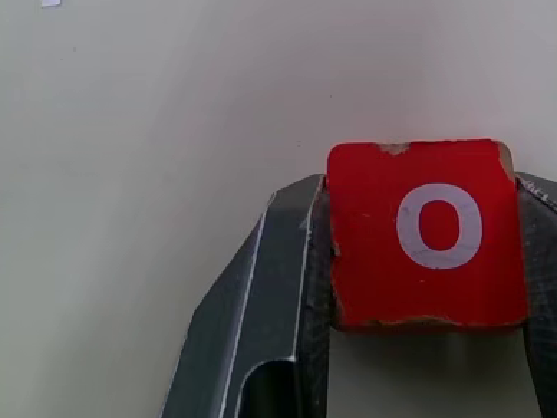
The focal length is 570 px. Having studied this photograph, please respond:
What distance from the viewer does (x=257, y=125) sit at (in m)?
0.110

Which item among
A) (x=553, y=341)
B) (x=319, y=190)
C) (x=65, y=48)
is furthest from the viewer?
(x=65, y=48)

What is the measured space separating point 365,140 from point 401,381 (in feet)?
0.138

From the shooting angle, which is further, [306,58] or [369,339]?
[306,58]

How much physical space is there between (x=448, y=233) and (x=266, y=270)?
0.112ft

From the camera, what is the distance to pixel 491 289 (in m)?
0.087

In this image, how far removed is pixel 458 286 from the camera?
0.088 m

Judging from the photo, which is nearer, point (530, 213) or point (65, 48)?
point (530, 213)

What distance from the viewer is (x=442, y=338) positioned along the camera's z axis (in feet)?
0.300

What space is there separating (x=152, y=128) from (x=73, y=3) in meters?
0.040

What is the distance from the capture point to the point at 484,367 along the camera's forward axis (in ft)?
0.288

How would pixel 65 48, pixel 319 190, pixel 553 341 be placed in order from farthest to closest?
pixel 65 48 → pixel 319 190 → pixel 553 341

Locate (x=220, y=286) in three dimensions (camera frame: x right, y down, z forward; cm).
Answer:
(-0.7, 1.0, 7.4)

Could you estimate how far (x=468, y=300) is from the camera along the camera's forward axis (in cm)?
8.8

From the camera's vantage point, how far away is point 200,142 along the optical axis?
11.3 cm

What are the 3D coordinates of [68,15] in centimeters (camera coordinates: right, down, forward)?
(-4.8, -4.4, 12.9)

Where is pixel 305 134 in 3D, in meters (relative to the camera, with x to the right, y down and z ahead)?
(0.005, -0.014, 0.107)

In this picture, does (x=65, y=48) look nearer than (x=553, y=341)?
No

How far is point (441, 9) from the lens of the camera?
0.369ft

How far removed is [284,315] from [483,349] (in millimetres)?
39

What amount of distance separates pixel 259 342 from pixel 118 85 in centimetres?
7.7

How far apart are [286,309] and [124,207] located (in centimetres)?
5.5

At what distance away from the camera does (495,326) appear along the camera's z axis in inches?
3.38
